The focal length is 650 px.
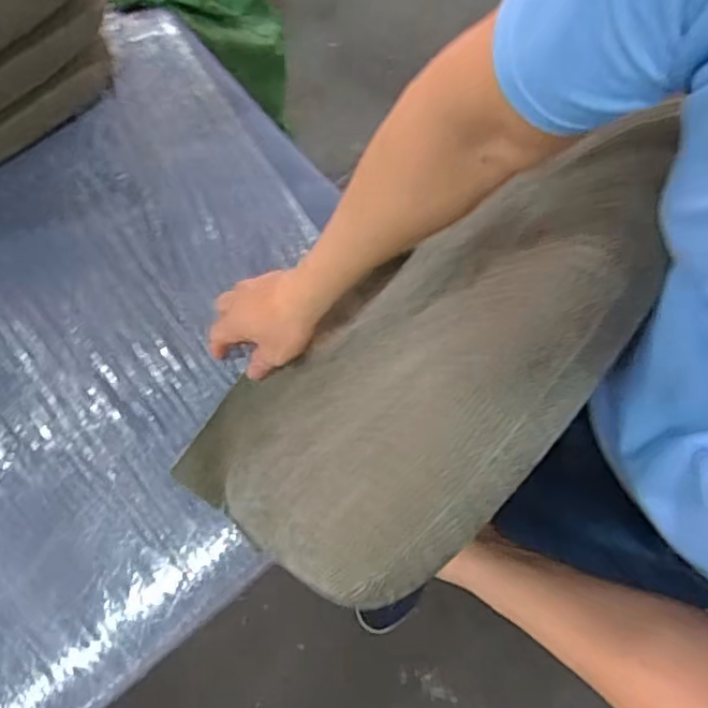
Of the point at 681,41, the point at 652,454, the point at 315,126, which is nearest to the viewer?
the point at 681,41

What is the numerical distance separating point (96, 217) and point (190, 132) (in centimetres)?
15.2

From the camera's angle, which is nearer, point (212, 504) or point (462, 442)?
point (462, 442)

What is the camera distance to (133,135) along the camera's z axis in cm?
76.8

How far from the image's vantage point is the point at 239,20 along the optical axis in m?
0.957

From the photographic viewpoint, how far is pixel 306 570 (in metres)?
0.352

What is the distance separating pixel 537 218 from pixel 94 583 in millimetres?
549

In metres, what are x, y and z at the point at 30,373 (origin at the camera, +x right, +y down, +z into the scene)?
(-0.353, 0.022, 0.705)

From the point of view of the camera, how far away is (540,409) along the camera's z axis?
328 mm

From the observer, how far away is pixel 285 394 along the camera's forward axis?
66.5 centimetres

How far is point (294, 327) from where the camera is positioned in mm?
588

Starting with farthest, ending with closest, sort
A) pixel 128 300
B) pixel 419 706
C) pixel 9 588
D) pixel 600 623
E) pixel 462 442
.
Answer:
pixel 419 706 > pixel 128 300 > pixel 9 588 > pixel 600 623 > pixel 462 442

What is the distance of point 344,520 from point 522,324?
0.138 meters

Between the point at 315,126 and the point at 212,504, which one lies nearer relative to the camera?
the point at 212,504

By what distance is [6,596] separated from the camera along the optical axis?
2.116 feet

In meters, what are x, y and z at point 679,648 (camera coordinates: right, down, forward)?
(0.204, 0.184, 0.415)

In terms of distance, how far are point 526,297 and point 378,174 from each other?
0.156 meters

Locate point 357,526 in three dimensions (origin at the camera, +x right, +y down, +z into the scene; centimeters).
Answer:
(0.2, 8.3, 31.7)

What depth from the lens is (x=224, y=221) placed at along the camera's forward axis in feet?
2.486

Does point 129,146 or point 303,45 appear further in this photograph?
point 303,45

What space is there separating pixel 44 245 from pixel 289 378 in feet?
1.066

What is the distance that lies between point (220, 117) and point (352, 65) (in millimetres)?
923

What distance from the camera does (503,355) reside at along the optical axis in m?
0.336
